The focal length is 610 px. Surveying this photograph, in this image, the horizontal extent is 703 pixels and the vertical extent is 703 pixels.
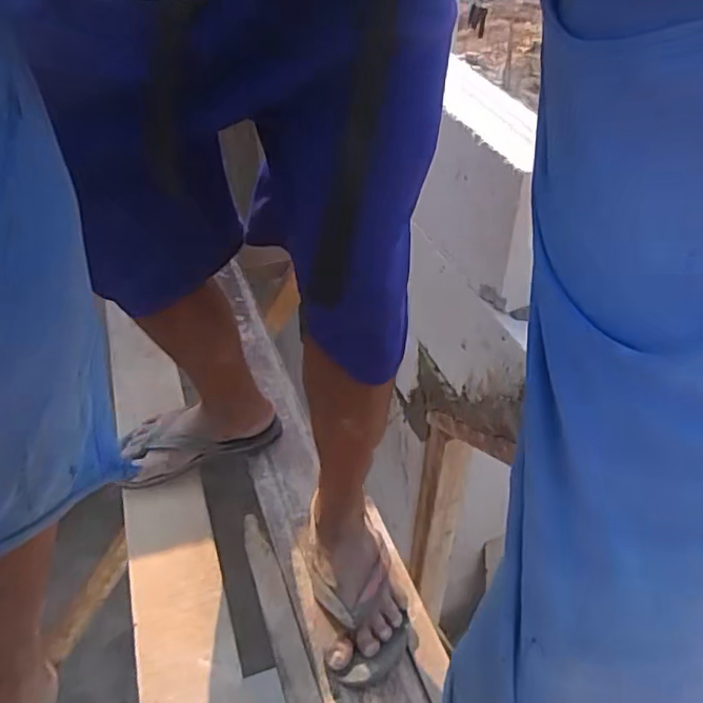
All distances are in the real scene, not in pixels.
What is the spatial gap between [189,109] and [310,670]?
0.581 metres

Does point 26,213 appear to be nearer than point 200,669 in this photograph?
Yes

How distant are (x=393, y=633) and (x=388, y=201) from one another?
19.05 inches

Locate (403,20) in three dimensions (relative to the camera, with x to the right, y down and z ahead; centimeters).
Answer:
(3.9, -24.1, 42.7)

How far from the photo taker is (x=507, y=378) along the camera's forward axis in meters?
0.743

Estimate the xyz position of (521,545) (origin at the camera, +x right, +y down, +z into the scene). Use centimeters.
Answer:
(5.9, 6.6, 21.0)

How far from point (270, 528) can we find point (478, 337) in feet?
1.221

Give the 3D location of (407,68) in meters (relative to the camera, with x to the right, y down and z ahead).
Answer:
(0.044, -0.214, 0.446)

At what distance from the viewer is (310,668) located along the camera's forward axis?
68.9 cm

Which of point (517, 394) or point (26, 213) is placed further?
point (517, 394)

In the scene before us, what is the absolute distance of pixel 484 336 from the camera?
778 millimetres

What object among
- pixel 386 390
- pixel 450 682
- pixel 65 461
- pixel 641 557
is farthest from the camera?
pixel 386 390

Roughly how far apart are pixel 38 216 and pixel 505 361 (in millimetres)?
579

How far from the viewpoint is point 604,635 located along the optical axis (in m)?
0.182

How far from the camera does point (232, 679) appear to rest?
678mm

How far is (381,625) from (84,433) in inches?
19.03

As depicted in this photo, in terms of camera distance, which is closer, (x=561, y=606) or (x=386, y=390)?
(x=561, y=606)

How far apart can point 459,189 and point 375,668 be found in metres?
0.552

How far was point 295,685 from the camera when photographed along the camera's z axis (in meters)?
0.679

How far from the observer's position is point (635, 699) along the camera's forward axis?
185 mm

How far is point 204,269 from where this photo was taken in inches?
26.07

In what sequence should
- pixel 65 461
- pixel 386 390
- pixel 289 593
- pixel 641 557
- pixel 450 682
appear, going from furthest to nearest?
pixel 289 593, pixel 386 390, pixel 65 461, pixel 450 682, pixel 641 557

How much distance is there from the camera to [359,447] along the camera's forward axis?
0.648 m
